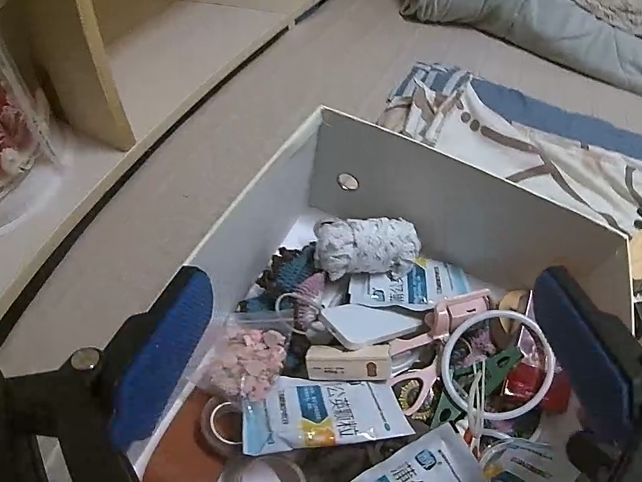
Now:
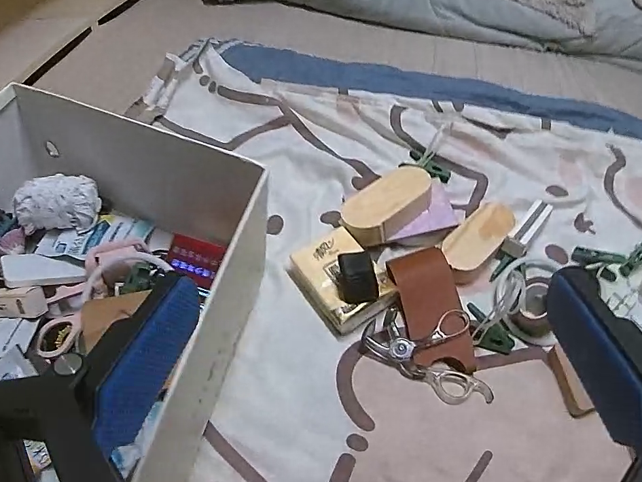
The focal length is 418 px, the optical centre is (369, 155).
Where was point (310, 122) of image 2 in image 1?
[565, 173]
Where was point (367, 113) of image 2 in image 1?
[608, 171]
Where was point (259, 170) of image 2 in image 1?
[620, 240]
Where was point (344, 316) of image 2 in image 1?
hidden
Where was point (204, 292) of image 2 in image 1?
hidden
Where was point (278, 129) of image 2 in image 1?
[539, 177]
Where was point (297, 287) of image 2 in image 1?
hidden
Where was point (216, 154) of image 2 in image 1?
[587, 223]
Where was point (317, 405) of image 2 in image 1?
hidden
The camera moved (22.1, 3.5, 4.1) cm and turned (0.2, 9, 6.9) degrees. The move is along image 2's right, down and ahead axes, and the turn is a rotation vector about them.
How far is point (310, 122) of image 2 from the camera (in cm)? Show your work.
Same point in image 1: (565, 173)
Lens distortion: too large to triangulate
Estimated depth ≈ 44.5 cm
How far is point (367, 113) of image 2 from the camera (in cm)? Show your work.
Same point in image 1: (608, 171)
Lens distortion: too large to triangulate
Estimated depth ≈ 45.4 cm
